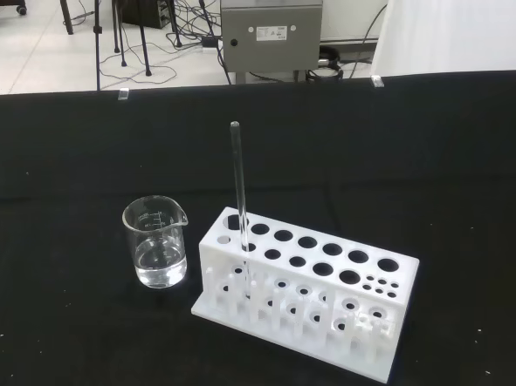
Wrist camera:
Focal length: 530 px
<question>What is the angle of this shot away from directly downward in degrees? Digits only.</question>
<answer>51</answer>
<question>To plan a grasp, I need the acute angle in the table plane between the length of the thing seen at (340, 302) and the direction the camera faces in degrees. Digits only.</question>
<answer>66</answer>
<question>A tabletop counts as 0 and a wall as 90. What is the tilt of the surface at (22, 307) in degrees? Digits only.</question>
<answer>0</answer>
